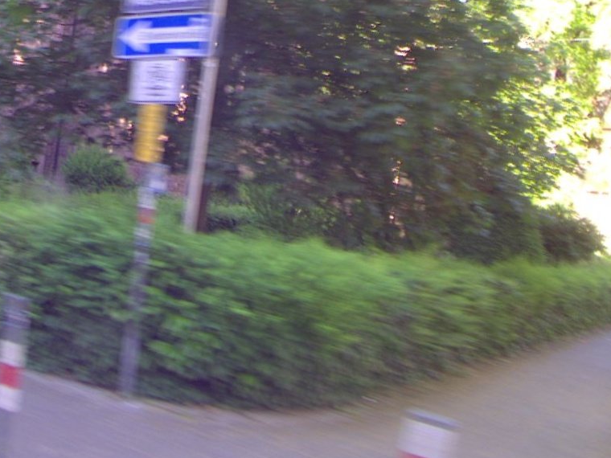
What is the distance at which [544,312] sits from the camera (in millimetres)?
13330

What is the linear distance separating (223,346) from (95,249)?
1178 mm

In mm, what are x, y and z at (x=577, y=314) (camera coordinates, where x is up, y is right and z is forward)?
(-1528, 4938, 16174)

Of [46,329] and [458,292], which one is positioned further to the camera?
[458,292]

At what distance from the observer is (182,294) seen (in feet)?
18.5

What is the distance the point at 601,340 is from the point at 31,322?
1367cm

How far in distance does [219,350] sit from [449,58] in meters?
5.90

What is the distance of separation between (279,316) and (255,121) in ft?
9.43

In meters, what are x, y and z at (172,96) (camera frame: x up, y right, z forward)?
(0.89, -0.92, 5.43)

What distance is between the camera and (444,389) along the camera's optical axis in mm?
8575

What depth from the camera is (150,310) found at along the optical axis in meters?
5.64

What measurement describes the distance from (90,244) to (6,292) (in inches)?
34.0

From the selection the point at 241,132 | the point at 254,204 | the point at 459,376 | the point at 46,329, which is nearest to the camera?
the point at 46,329

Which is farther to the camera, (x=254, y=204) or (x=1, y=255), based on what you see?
(x=254, y=204)

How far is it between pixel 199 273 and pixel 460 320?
4.08 m

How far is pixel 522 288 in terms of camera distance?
1224 cm

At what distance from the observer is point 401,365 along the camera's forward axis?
806 cm

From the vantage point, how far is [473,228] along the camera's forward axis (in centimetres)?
1615

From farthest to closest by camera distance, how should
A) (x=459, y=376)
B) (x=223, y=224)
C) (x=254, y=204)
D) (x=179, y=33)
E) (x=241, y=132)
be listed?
1. (x=223, y=224)
2. (x=254, y=204)
3. (x=241, y=132)
4. (x=459, y=376)
5. (x=179, y=33)

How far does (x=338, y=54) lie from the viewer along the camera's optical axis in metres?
9.91

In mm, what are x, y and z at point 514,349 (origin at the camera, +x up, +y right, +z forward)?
(-1642, 2886, 12190)

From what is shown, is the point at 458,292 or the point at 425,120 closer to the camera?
the point at 458,292

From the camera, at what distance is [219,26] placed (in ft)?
17.9
